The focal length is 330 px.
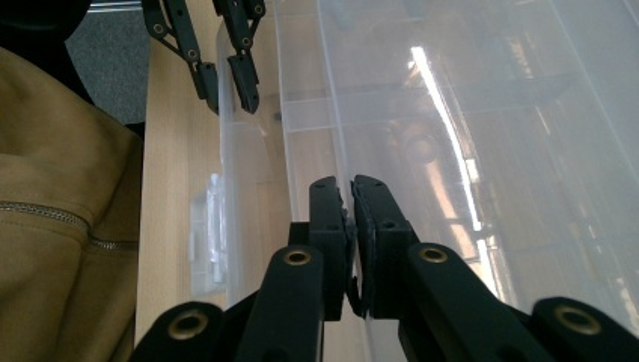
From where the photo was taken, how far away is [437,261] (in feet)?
0.221

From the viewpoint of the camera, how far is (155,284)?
0.850ft

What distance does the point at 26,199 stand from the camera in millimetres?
213

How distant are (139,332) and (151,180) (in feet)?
0.408

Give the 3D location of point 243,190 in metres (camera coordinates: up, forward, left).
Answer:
(-0.009, 0.290, 0.067)

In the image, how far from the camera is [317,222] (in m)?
0.082

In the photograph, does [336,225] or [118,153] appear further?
[118,153]

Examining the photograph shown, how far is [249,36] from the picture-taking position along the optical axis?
0.222 meters

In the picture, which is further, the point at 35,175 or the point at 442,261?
the point at 35,175

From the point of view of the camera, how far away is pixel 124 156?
1.004 feet

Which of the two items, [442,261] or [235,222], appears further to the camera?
[235,222]

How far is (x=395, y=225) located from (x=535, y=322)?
0.033 meters

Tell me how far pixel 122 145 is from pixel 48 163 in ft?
0.235

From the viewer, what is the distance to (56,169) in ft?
0.791

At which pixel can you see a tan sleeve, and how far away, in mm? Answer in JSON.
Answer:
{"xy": [67, 198], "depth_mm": 232}

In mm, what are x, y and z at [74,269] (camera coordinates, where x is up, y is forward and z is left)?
(-65, 240, 181)

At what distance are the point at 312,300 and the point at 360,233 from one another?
0.033 m

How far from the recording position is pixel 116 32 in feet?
3.742
